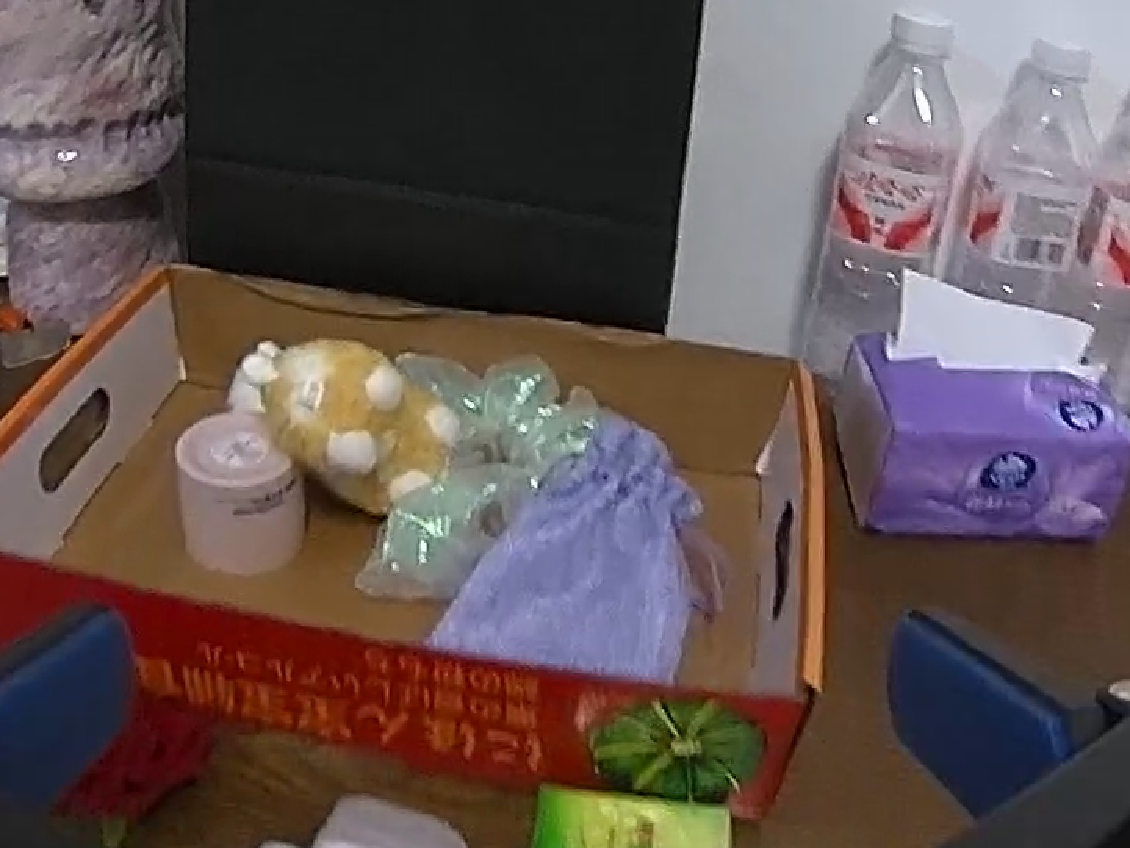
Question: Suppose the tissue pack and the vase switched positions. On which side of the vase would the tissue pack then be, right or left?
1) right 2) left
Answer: 2

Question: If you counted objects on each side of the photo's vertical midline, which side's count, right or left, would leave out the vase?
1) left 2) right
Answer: 2

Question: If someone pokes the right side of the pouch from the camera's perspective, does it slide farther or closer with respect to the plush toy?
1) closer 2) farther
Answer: 1

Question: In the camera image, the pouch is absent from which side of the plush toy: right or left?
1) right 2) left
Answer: 2

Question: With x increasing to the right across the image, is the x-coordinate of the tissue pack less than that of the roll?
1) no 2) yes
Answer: 1

